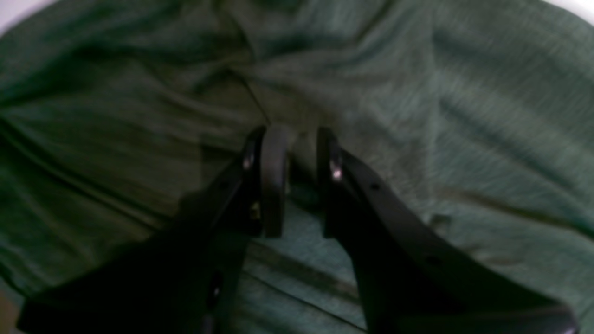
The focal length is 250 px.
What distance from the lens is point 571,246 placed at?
136 mm

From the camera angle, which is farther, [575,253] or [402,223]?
[575,253]

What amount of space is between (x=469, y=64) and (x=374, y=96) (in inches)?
2.18

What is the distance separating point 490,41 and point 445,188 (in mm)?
78

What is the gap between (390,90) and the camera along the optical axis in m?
0.12

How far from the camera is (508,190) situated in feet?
0.45

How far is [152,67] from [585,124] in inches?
8.87

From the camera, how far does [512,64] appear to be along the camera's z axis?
0.424 feet

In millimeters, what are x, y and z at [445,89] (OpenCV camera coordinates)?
(77, -40, 131)

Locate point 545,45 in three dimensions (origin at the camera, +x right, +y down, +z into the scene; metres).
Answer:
(0.126, -0.062, 0.127)

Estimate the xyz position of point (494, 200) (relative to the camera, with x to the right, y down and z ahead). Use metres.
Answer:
(0.107, 0.018, 0.137)

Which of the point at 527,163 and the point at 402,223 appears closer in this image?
the point at 402,223

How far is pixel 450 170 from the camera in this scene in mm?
137

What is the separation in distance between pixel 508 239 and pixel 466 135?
2.44 inches

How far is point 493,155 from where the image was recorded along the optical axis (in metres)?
0.14

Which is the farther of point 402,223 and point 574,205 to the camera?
point 574,205

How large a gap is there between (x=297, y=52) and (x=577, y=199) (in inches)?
6.56

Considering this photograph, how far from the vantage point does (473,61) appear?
0.13 meters

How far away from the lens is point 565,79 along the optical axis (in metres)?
0.13

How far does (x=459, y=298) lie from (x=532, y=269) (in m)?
0.14

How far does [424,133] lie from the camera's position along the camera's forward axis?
0.13 m
